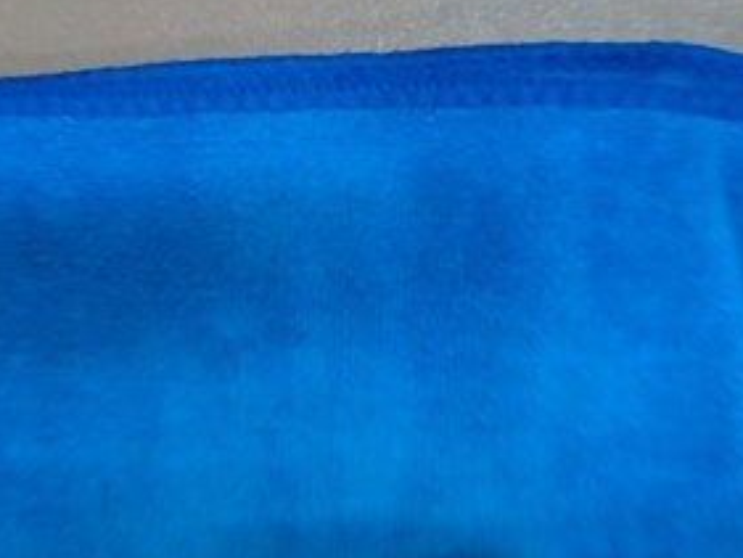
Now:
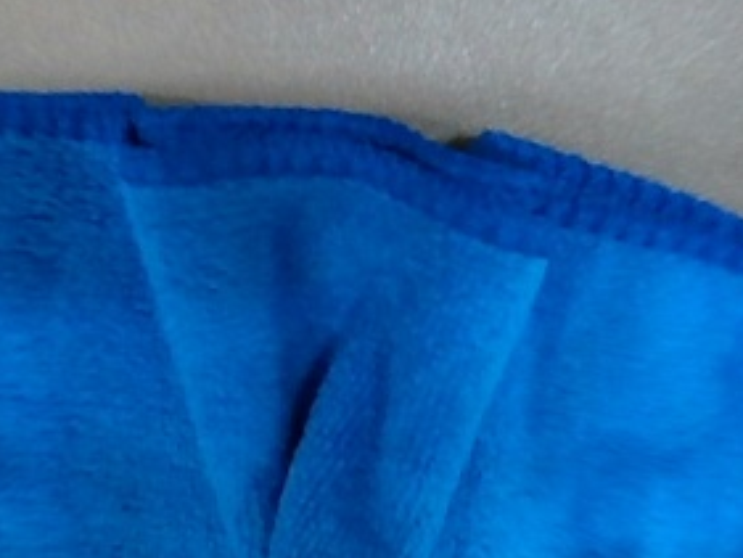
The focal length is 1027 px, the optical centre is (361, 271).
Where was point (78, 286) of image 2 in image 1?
[184, 283]
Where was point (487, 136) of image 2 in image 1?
moved
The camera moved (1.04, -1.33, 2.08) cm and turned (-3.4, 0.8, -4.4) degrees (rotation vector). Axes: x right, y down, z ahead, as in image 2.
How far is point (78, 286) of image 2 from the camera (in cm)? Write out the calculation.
Same point in image 1: (184, 283)
Lens distortion: small
Without the rotation = (184, 283) rotated by (3.4, -0.8, 4.4) degrees = (171, 208)
Disparity in x = 171 - 78 = 93 px
Pixels from centre = 171 - 361 = -190 px
Depth = (focal length * move right - pixels from centre * move ahead) / disparity = (1027 * 1.04 - (-190) * 2.08) / 93 = (1068.08 - (-395.2)) / 93 = 1463.28 / 93 = 15.7 cm
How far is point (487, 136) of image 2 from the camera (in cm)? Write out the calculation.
Same point in image 1: it moved, so can't triangulate
Depth by eye ~ 15.0 cm
